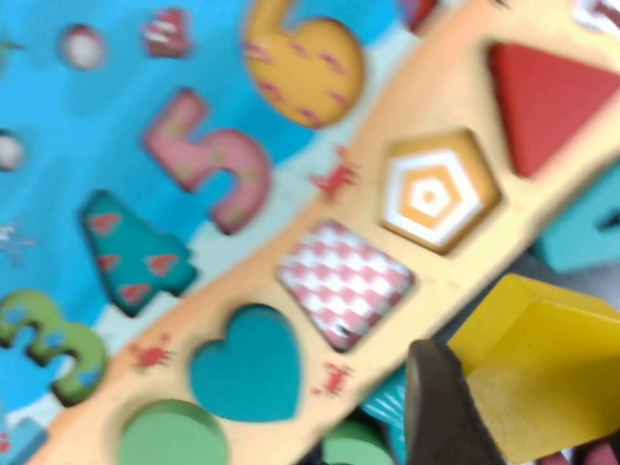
**Estimate the camera's range to pixel (44,17).**
0.160 metres.

**In terms of depth, which comes first from the camera: pixel (251,146) or pixel (526,327)?**
Pixel (526,327).

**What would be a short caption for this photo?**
Colourful number and shape puzzle board

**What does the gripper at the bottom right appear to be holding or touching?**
A yellow block

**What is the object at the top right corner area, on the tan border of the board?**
A red triangle piece

